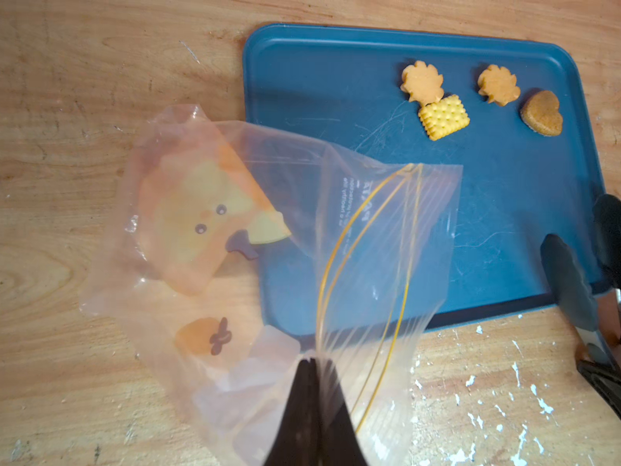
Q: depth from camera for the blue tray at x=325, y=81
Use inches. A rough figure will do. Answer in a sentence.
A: The distance from the camera to the blue tray at x=325, y=81 comes out to 10 inches.
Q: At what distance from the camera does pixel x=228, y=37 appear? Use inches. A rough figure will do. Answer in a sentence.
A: Pixel x=228, y=37 has a depth from the camera of 9 inches.
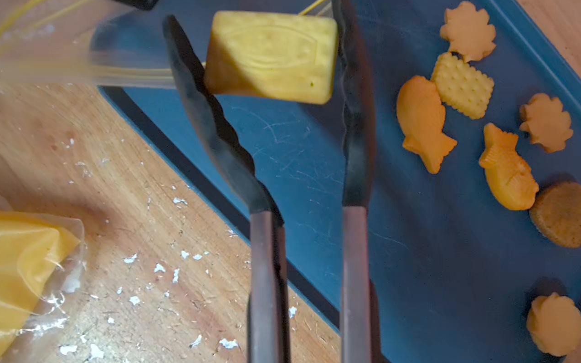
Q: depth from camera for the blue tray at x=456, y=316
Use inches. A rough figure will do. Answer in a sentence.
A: The distance from the camera to the blue tray at x=456, y=316 comes out to 8 inches.
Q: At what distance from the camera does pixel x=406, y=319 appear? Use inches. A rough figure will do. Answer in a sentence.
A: Pixel x=406, y=319 has a depth from the camera of 8 inches.
